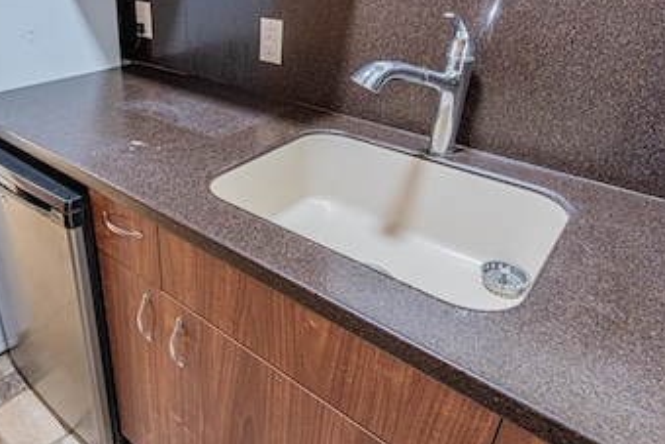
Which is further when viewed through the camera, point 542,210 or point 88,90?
point 88,90

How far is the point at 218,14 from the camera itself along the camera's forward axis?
1.35 meters

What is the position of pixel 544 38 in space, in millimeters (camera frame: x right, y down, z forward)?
(382, -354, 1027)

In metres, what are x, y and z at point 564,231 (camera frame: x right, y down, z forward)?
(0.36, 0.01, 0.92)

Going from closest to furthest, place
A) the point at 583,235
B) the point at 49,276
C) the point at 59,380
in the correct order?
the point at 583,235 → the point at 49,276 → the point at 59,380

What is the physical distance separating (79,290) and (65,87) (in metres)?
0.67

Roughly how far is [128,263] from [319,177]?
0.52 meters

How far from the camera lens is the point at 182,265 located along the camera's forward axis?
851 millimetres

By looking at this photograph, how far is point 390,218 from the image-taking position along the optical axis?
1.23 m

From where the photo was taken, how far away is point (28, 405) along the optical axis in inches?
58.0

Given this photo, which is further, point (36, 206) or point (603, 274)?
point (36, 206)

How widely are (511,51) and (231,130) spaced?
602 millimetres

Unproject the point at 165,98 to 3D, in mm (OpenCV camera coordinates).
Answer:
(-475, -348, 1309)

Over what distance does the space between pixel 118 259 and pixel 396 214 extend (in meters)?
0.64

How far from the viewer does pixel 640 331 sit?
71cm

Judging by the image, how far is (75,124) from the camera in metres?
1.09

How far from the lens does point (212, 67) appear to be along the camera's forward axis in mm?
1446

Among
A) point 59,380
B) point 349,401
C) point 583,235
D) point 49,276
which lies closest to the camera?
point 349,401

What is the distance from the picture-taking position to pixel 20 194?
1.00 m

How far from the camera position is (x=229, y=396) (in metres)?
0.93

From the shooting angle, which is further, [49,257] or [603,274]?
[49,257]

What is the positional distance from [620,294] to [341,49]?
2.52ft

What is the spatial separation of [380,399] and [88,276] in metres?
0.68
